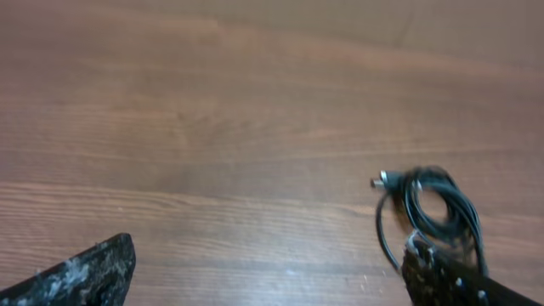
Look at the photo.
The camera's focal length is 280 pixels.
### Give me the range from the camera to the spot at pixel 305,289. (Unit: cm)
Estimated at 28 cm.

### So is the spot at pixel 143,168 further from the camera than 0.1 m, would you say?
yes

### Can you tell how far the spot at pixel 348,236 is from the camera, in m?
Somewhere near 0.32 m.

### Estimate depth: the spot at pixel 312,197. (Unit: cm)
Maybe 34 cm.

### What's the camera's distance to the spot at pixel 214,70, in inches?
Roughly 18 in from the viewpoint.

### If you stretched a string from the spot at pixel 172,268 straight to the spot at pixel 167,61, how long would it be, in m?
My estimate is 0.32 m.

